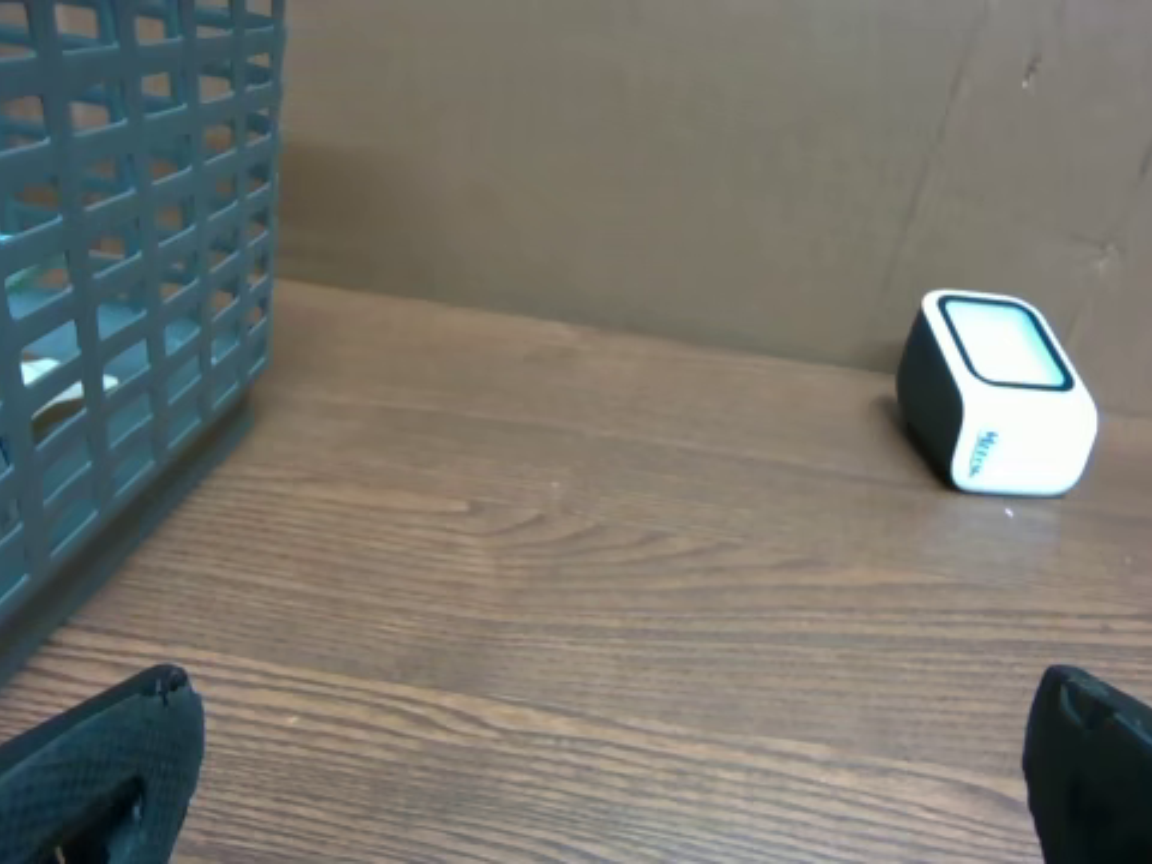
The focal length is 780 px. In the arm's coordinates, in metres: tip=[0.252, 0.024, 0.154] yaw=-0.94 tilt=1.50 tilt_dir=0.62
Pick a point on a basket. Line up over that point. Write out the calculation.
Basket: pixel (32, 471)
Going straight down, the gripper lands: below the image
Offset right in the image ~ -0.170 m
Offset up in the image ~ 0.142 m
Image right, in the arm's axes = (cos(yaw), sin(yaw)) = (cos(-0.94), sin(-0.94)) = (0.590, -0.808)
Image up, in the arm's axes = (-sin(yaw), cos(yaw)) = (0.808, 0.590)
Move = offset right * image right + offset up * image up = -0.170 * (0.590, -0.808) + 0.142 * (0.808, 0.590) = (0.014, 0.221) m
Goal = tip + move = (0.252, 0.024) + (0.014, 0.221) = (0.266, 0.245) m
Distance to move = sqrt(0.014**2 + 0.221**2) = 0.221 m
Lined up already (within 0.02 m)? 0.221 >= 0.02, so no
